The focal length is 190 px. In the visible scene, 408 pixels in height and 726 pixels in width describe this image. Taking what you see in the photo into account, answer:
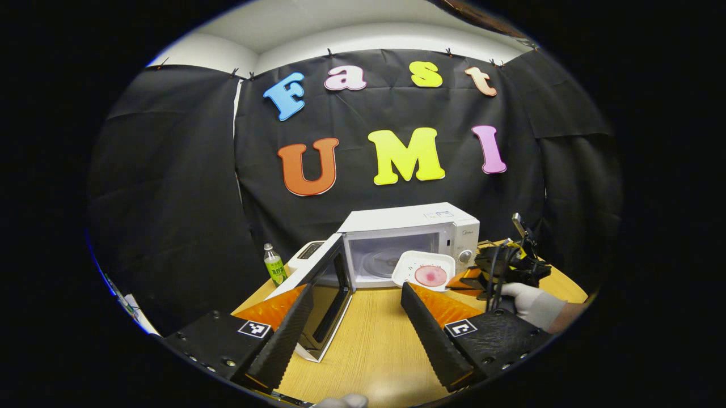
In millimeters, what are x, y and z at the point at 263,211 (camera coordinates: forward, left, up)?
(803, 483, -25)

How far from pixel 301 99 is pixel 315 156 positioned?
1.237 ft

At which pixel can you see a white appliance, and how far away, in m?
(309,249), 0.550 m

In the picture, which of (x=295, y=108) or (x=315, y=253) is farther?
(x=295, y=108)

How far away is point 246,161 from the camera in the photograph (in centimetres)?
74.0

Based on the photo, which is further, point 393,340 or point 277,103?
point 277,103

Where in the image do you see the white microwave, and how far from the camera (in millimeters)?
[408, 226], 436 millimeters

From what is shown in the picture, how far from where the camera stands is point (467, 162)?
0.733 meters

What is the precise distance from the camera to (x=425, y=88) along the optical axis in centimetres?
70.3

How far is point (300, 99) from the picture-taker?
73.9cm

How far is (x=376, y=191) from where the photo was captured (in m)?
0.804

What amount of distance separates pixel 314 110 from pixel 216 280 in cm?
105.2

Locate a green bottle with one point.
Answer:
(275, 265)

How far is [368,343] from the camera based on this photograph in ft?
0.949

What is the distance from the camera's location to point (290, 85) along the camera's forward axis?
2.340 ft

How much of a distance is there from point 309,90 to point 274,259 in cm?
90.1

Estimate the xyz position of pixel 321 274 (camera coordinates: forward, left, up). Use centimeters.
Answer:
(32.7, 7.8, -15.1)

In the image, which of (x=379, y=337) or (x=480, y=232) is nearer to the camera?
(x=379, y=337)

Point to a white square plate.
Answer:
[425,267]

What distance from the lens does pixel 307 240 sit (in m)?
0.821

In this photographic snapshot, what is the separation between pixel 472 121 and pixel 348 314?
107.0cm
